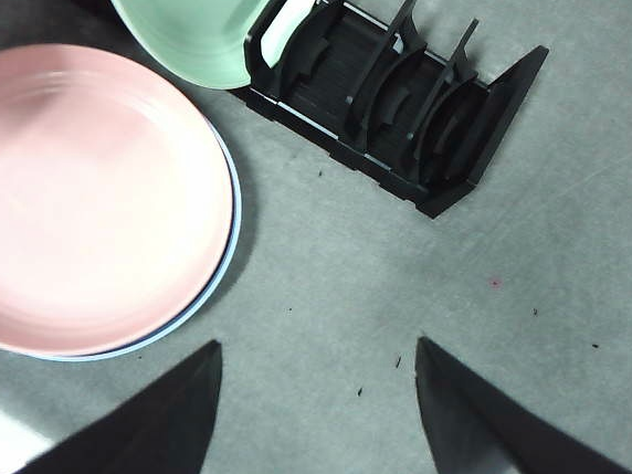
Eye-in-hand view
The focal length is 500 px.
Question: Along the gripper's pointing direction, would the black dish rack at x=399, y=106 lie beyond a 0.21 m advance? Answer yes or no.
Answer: Yes.

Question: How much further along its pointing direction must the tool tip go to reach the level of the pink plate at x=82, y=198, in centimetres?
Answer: 23.4 cm.

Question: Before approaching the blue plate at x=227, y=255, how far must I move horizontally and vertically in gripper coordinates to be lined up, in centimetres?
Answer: 6.2 cm left; 6.2 cm down.

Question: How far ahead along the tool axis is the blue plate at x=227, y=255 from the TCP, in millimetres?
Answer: 205 mm.

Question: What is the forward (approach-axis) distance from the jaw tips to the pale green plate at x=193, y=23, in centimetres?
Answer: 26.4 cm.

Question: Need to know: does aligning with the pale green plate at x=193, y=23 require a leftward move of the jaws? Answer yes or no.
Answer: Yes.

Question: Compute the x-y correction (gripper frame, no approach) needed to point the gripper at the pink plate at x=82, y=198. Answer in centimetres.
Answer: 16.6 cm left; 3.0 cm down.

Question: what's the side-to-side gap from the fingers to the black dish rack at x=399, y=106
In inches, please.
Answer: 2.5 in right.

